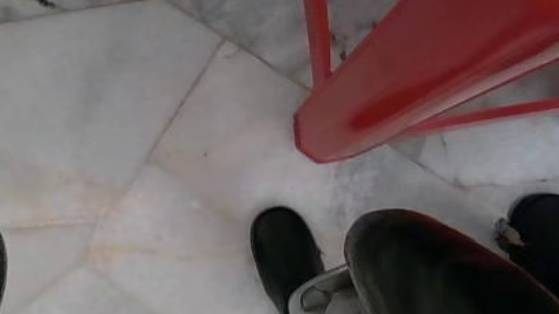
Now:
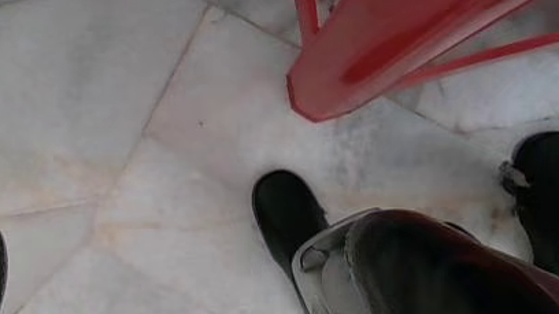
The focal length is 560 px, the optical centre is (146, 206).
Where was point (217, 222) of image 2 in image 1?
[213, 253]
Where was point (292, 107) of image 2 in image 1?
[297, 147]
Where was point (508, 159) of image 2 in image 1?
[504, 217]
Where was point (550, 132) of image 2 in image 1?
[545, 194]
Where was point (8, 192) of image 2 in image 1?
[8, 204]
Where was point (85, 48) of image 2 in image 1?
[98, 70]
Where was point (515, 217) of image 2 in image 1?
hidden
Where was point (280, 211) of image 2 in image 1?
[277, 248]
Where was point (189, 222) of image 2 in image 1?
[185, 251]
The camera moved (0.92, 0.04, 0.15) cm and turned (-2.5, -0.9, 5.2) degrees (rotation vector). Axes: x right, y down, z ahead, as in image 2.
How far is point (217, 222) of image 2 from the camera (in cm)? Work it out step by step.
Match in image 1: (213, 253)
Lens distortion: small
Corrected for the turn = (213, 253) rotated by (2.5, 0.9, -5.2) degrees = (225, 222)
Shift in x = 225 - 217 = 8 px, too small to triangulate
Depth by eye ~ 65.4 cm
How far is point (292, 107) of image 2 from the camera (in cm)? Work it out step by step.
Match in image 1: (297, 147)
Lens distortion: small
Corrected for the turn = (297, 147) rotated by (2.5, 0.9, -5.2) degrees = (300, 108)
Shift in x = 300 - 292 = 8 px, too small to triangulate
Depth by eye ~ 63.2 cm
